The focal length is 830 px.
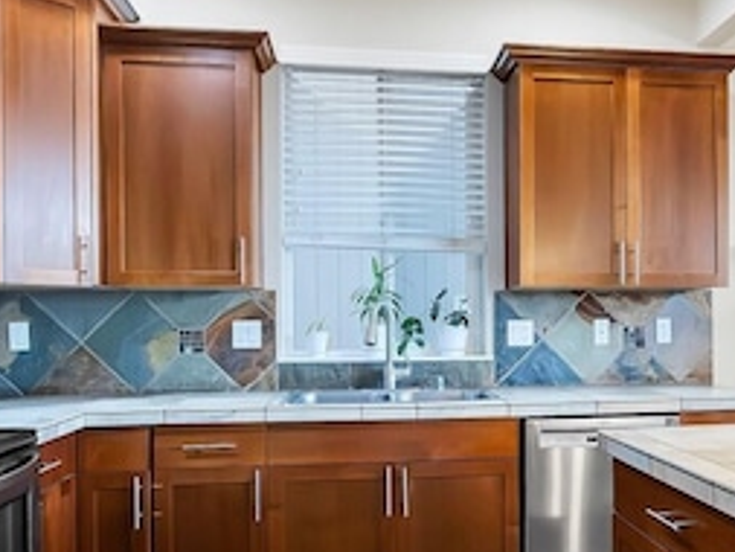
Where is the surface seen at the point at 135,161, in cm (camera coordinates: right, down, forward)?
(-84, -42, 336)

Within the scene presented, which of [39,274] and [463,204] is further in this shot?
[463,204]

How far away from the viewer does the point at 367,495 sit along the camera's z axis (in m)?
2.97

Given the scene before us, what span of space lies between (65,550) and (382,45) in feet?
7.68

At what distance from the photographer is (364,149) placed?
12.4 feet

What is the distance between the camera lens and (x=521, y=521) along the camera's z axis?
298cm

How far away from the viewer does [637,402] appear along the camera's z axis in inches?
118

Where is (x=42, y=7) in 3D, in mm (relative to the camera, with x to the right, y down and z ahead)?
(-1079, -913, 3176)

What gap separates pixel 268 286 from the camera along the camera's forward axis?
144 inches

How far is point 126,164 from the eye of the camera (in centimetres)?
335

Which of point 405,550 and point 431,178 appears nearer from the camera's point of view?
point 405,550

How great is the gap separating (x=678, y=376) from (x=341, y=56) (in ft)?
6.80

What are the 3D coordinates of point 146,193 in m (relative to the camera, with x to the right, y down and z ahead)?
(-0.80, -0.30, 3.36)

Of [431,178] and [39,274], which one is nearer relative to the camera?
[39,274]

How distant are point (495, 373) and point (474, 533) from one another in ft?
2.87

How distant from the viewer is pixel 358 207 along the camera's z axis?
148 inches

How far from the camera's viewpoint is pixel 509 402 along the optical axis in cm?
302

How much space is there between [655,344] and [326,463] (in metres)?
1.64

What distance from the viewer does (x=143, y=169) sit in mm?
3362

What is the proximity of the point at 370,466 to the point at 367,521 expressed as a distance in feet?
0.65

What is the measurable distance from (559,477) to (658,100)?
63.8 inches
